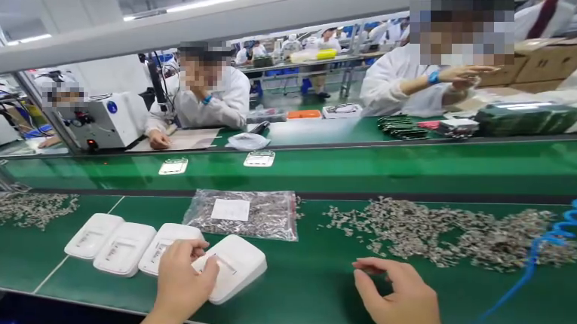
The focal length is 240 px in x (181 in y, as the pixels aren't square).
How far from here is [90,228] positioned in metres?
0.41

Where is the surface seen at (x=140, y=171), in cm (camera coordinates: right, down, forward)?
(-69.5, 5.0, 100.0)

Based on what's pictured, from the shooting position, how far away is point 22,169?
3.676 ft

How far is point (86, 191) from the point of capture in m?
1.17

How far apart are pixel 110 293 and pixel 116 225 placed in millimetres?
171

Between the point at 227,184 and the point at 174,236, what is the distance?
3.080 ft

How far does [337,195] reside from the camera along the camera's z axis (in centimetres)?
161.7

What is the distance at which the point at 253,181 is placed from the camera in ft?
4.39

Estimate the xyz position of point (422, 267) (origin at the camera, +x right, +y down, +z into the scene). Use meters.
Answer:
(0.212, 0.234, 0.459)

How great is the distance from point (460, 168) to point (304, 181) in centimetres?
86.2

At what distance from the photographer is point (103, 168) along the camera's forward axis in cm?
97.0

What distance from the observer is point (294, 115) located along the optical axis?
10.551 feet

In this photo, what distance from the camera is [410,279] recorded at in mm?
327

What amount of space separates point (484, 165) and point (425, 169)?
295 mm

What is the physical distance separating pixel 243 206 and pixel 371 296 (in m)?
0.30

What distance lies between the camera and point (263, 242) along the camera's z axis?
0.47 m

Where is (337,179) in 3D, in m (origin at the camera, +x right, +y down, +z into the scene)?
(0.266, 0.143, 1.532)
